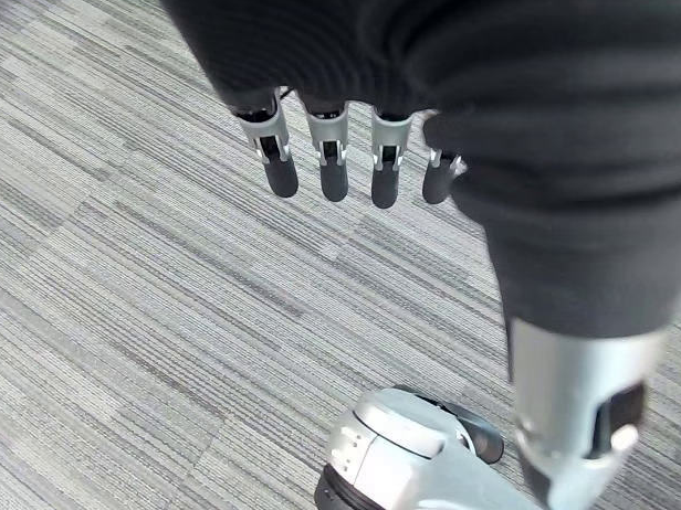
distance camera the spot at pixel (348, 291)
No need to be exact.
approximately 53 cm
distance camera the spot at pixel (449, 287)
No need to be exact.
approximately 54 cm
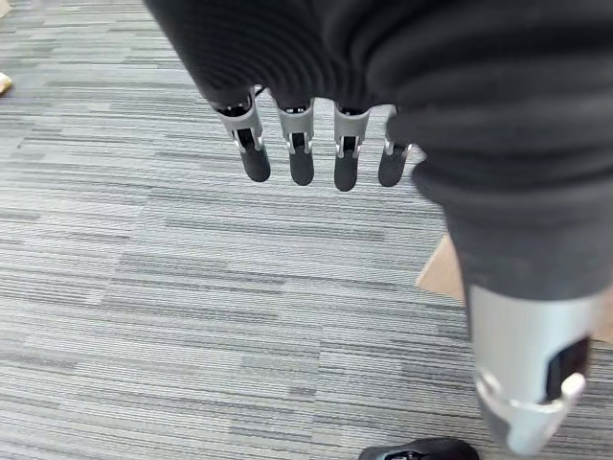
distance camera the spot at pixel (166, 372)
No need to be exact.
approximately 46 cm
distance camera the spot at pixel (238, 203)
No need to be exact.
approximately 60 cm
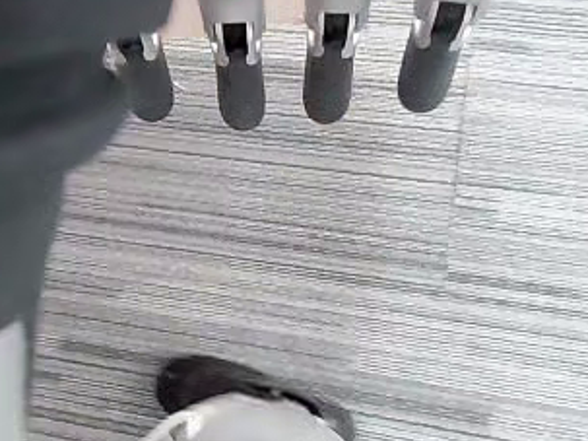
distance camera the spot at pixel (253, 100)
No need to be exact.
approximately 19 cm
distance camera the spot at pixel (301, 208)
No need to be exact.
approximately 59 cm
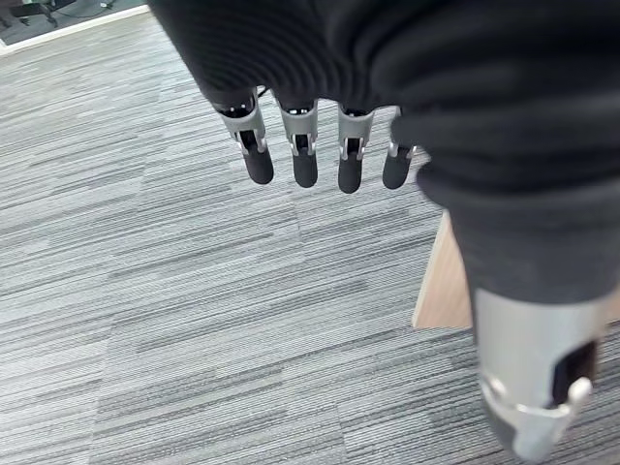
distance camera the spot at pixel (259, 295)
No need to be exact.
approximately 56 cm
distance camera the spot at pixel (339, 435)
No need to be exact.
approximately 42 cm
